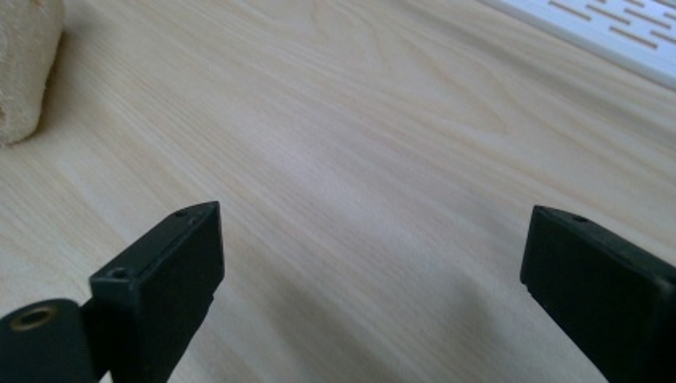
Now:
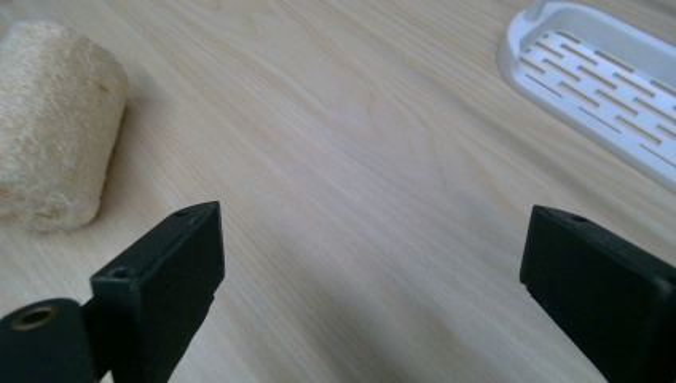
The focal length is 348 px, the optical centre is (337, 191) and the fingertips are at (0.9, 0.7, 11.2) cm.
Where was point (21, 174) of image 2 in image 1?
out of view
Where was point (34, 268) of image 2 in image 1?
out of view
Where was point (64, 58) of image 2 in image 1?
out of view
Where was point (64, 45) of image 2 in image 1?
out of view
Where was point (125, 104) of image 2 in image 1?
[62, 27]
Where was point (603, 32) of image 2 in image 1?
out of view
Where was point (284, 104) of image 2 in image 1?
[229, 18]
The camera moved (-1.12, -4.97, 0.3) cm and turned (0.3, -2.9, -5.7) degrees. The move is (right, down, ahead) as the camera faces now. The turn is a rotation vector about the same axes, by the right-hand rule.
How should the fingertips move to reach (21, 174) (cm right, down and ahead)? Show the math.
In image 1: out of view, so can't triangulate
Depth by eye ≈ 11.9 cm
Right of the camera = (x − centre x) × depth ÷ focal length = (21 − 337) × 11.9 ÷ 348 = -10.8 cm
Down from the camera = (y − centre y) × depth ÷ focal length = (174 − 191) × 11.9 ÷ 348 = -0.6 cm
From the fingertips = (right, down, depth) − fingertips = (-10.8, -0.6, 11.9) − (0.9, 0.7, 11.2) = (-11.7, -1.3, 0.7) cm
Between the fingers? no
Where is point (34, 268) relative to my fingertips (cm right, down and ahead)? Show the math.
In image 1: out of view, so can't triangulate
Depth by eye ≈ 14.5 cm
Right of the camera ≈ -12.8 cm
Down from the camera ≈ 3.3 cm
From the fingertips = (right, down, depth) − fingertips = (-12.8, 3.3, 14.5) − (0.9, 0.7, 11.2) = (-13.7, 2.6, 3.3) cm
Between the fingers? no
